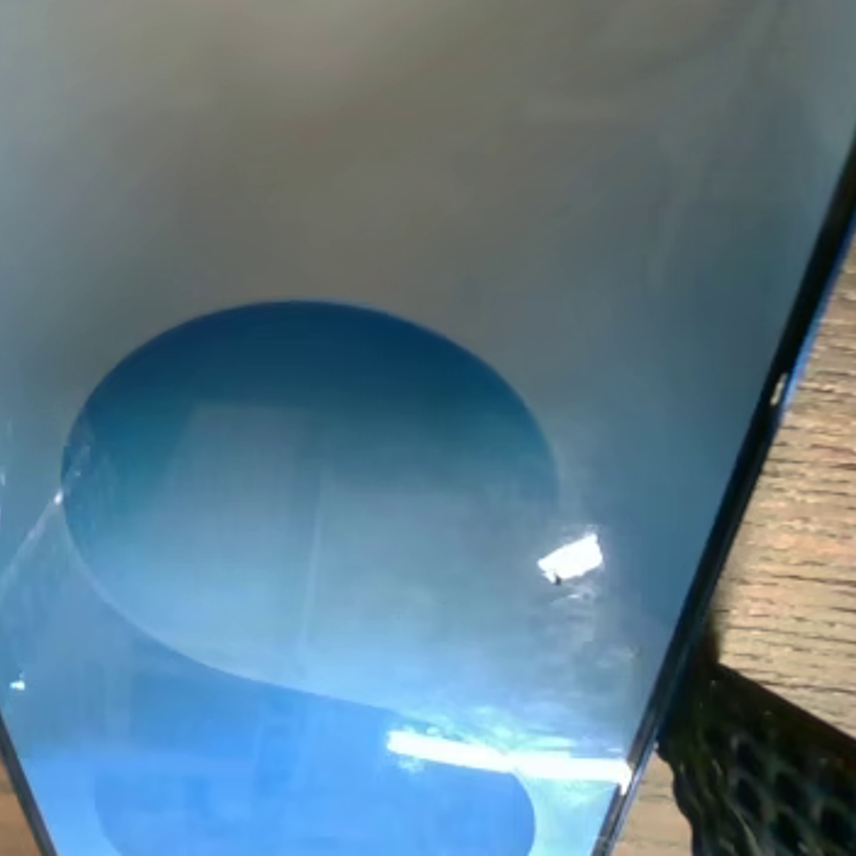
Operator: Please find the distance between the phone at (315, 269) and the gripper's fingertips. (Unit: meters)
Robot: 0.055 meters.
